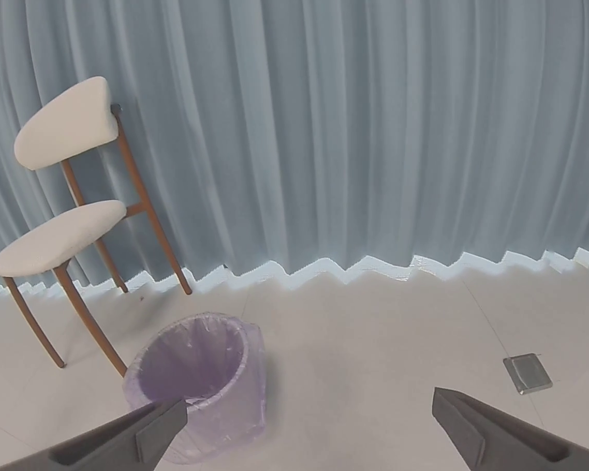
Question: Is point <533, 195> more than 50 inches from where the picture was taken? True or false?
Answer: false

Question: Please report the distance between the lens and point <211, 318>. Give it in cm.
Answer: about 52.7 centimeters

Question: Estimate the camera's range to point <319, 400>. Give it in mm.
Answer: about 564 millimeters

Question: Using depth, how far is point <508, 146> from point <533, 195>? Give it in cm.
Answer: about 22.8 centimeters

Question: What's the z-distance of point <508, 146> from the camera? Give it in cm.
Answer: about 71.1 centimeters

